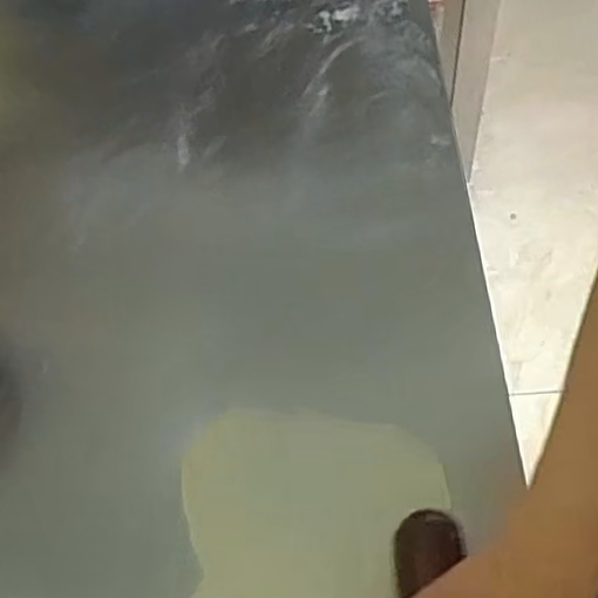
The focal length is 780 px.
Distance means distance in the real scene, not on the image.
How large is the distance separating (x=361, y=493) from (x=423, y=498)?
0.038 m

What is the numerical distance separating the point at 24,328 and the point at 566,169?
139.0 cm

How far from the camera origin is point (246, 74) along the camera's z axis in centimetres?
67.0

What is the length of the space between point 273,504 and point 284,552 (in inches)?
1.09

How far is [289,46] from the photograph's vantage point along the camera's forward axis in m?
0.691

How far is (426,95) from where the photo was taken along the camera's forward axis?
0.653 metres

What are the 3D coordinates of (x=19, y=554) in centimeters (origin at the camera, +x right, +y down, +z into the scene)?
(-16.4, 14.9, 48.8)

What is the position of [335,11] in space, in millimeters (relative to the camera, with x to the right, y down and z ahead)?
(35, -269, 712)

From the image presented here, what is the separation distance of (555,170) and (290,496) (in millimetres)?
1372

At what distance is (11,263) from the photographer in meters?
0.583

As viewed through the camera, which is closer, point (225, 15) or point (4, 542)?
point (4, 542)

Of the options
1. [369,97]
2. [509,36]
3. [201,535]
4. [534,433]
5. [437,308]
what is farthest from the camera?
[509,36]

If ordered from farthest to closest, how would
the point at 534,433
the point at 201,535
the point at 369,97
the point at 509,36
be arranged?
the point at 509,36 → the point at 534,433 → the point at 369,97 → the point at 201,535

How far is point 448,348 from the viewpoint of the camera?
1.842 ft

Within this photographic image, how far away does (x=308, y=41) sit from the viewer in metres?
0.693

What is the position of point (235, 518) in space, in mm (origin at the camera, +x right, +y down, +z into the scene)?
(-37, 130, 480)

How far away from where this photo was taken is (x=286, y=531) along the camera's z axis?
0.478 metres

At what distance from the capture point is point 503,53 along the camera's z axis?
1.790 meters

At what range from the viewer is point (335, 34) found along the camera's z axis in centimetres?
69.7

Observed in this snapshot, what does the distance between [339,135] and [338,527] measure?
0.312m

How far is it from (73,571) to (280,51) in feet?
1.469

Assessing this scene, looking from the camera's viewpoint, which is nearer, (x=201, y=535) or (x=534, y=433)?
(x=201, y=535)
